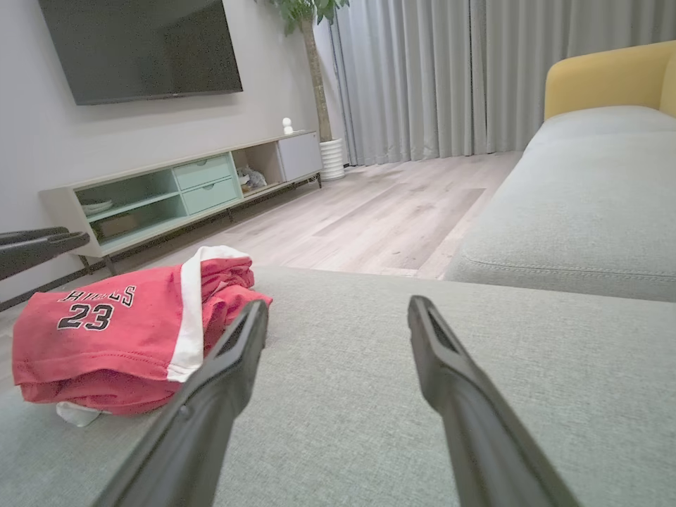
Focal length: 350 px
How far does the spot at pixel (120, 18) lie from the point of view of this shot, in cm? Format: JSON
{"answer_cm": 195.4}

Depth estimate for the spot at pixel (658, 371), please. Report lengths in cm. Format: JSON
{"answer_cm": 21.5}

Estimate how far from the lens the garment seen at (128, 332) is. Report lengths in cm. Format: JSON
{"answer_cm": 28.1}

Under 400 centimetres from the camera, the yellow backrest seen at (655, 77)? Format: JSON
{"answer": true}

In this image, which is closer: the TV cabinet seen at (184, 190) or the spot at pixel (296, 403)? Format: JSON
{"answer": "spot at pixel (296, 403)"}

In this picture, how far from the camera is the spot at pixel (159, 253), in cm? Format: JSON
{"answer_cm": 214.2}

